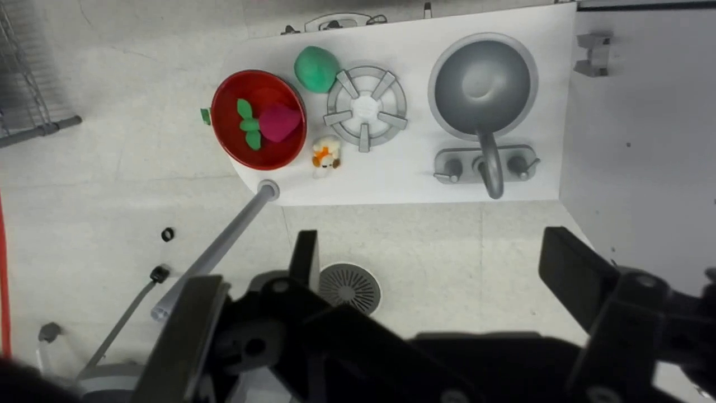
- What's the camera's distance to pixel x=316, y=45 (metres)? Just the number.
= 0.657
- Compute the depth of the round grey basin at x=483, y=84 in camera coordinates. Report lengths in metres. Just the number.
= 0.638
- Please report the distance between the lens and the small plush toy at x=327, y=152. Report lengths in metres. Just the number.
= 0.699
- camera to pixel x=146, y=233 distance pls
Report lengths in metres. Just the number.
= 1.445
- 2 metres: is pixel x=354, y=285 farther than that from the camera?
= no
- Who's closer to the camera, the red bowl at x=223, y=137 or pixel x=355, y=374?
= pixel x=355, y=374
- Tell me the distance between the camera and pixel x=433, y=279. Report lengths in metres. Just the number.
= 1.289
